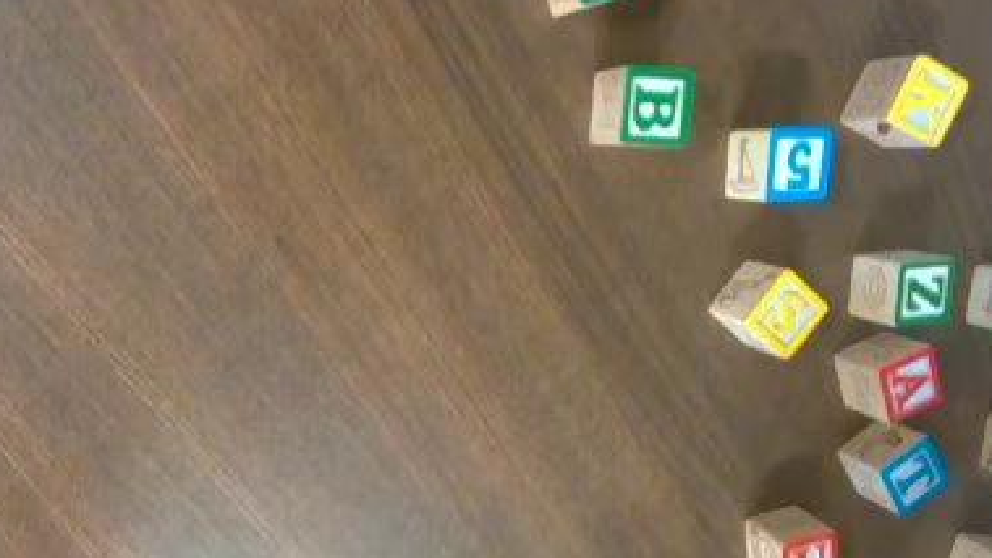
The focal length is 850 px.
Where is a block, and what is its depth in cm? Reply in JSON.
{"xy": [912, 90], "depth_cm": 35.9}
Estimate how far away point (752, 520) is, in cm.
42.8
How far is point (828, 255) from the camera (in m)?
0.403
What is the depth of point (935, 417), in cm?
43.9
